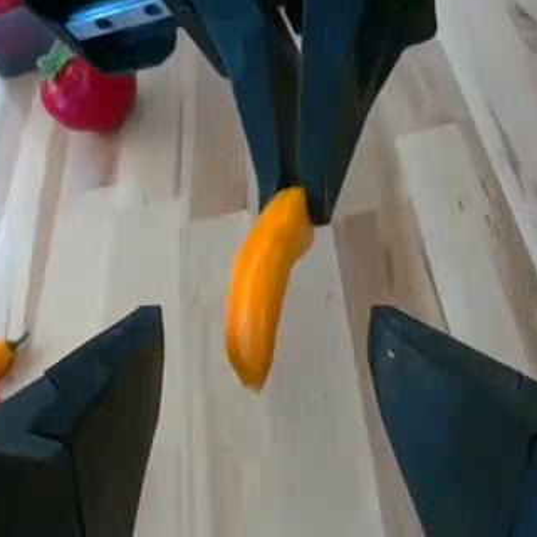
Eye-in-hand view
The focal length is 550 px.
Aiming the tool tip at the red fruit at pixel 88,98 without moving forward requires 10.1 cm left and 2.1 cm up.
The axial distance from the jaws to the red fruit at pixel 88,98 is 27.4 cm.
